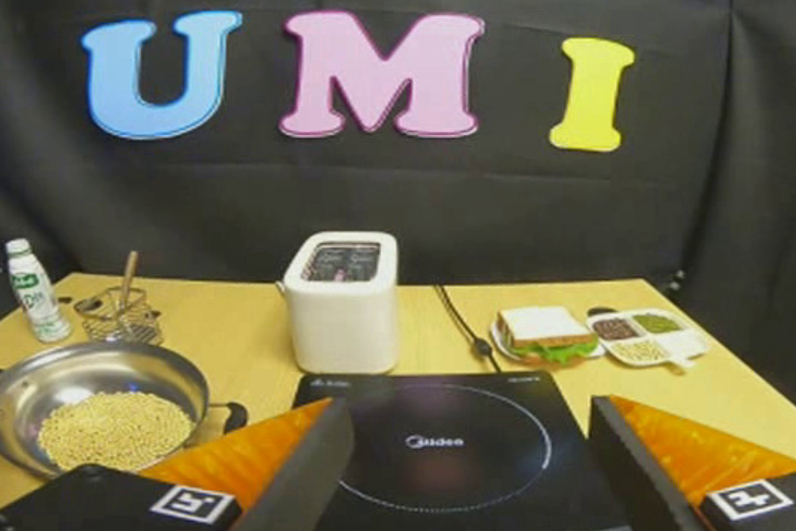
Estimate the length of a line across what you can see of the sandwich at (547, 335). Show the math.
Physical span: about 12.3 cm
Edge pixels: (499, 335), (595, 335)
Span in the image = 595 - 499 = 96 px
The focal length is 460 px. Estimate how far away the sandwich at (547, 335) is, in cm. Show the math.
Depth = focal length * physical span / span in the image = 460 * 12.3 / 96 = 58.9 cm
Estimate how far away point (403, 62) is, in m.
0.752
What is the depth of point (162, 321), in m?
0.621
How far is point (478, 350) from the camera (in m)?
0.581
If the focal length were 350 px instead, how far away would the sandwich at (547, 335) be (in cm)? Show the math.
Depth = focal length * physical span / span in the image = 350 * 12.3 / 96 = 44.8 cm
